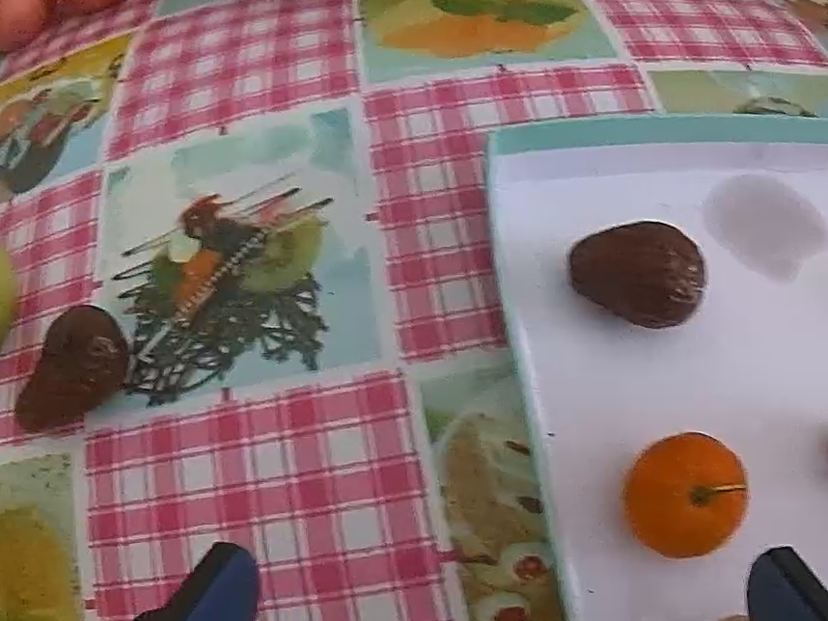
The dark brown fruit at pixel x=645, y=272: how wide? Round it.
4 cm
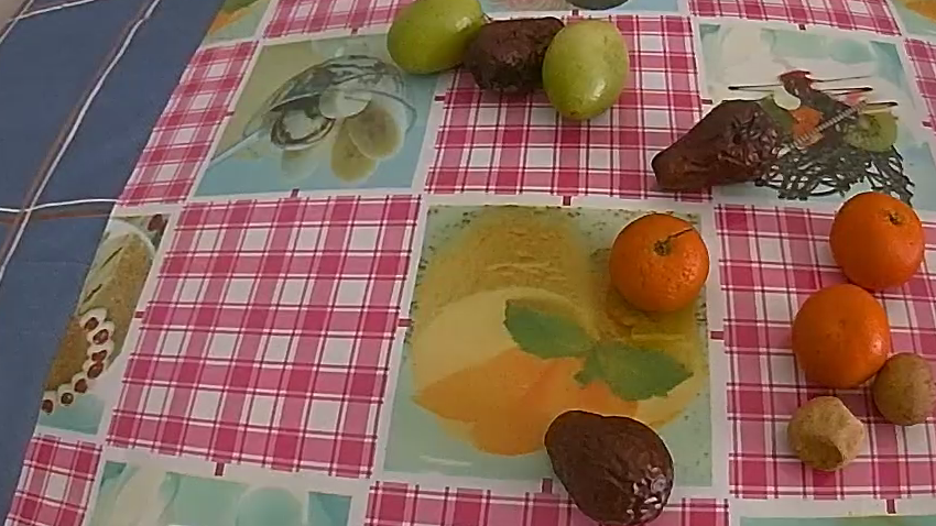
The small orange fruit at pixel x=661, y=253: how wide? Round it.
4 cm
